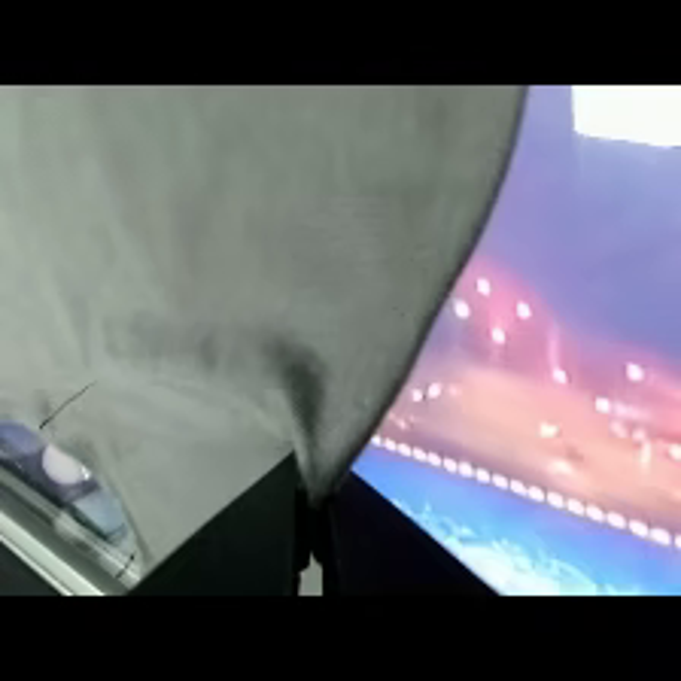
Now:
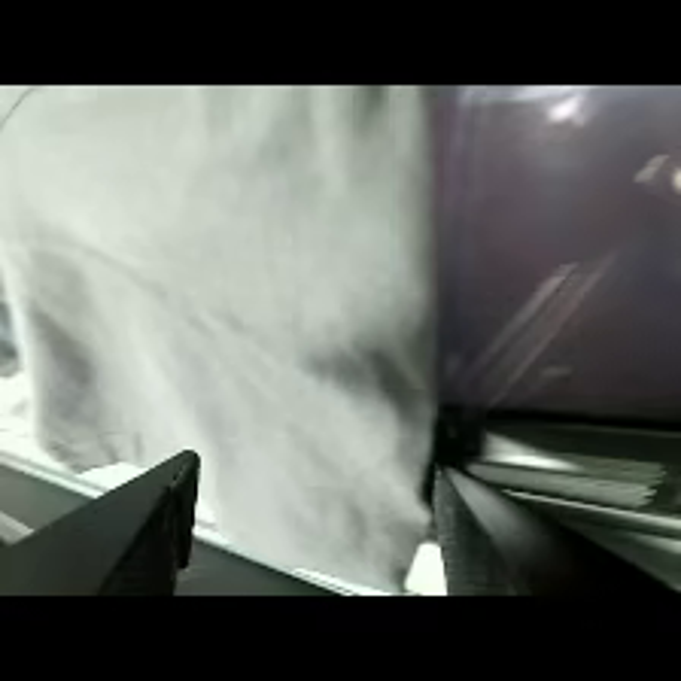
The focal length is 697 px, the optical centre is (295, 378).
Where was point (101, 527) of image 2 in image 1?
on the gripper
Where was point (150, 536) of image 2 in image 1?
on the gripper
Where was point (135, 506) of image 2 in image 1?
on the gripper
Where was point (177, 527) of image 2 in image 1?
on the gripper
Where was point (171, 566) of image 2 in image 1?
on the gripper
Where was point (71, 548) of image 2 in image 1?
on the gripper
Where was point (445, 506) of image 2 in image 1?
on the gripper
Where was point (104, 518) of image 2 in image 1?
on the gripper
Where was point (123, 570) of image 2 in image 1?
on the gripper
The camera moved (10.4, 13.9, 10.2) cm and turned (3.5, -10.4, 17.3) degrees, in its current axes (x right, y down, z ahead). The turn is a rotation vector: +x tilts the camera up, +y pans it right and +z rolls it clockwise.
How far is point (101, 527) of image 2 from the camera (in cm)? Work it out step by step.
Match in image 1: it moves with the camera, so can't triangulate
Estimated depth ~ 11.9 cm
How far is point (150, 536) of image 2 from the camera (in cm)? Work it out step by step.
Match in image 1: it moves with the camera, so can't triangulate
Estimated depth ~ 13.0 cm
